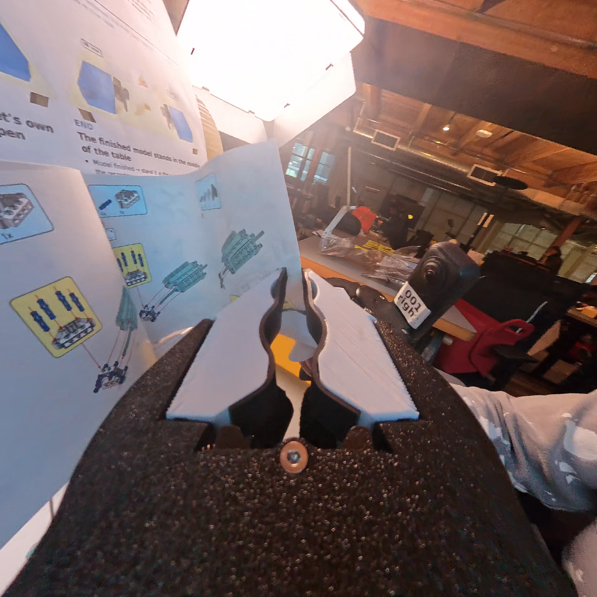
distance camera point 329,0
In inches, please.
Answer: Its depth is about 12.9 inches.
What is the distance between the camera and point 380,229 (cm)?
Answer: Close to 465.2 centimeters.
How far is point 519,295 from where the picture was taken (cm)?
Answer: 120.7 centimeters.
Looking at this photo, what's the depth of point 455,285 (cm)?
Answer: Approximately 19.8 centimeters.
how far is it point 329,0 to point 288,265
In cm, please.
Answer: The distance is about 41.7 centimeters.
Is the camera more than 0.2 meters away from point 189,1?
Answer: Yes.
